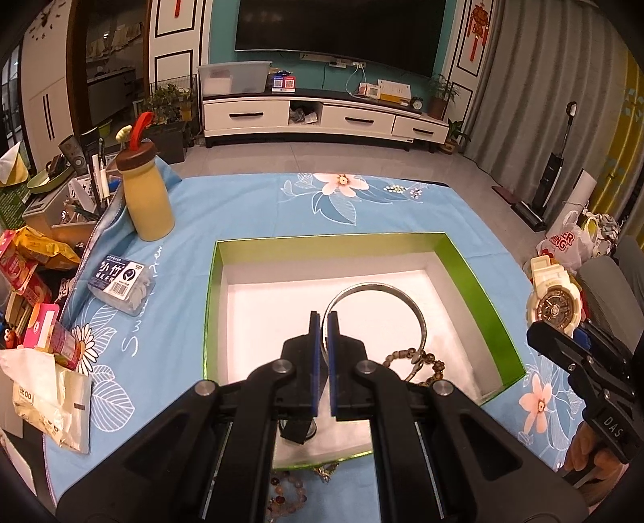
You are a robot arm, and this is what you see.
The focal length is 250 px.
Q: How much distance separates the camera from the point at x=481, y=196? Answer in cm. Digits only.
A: 164
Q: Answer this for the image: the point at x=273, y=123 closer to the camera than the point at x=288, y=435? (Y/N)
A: N.
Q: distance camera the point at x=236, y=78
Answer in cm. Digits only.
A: 125
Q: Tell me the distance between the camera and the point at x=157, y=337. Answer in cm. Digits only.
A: 22
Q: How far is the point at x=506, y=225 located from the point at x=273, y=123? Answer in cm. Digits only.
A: 181
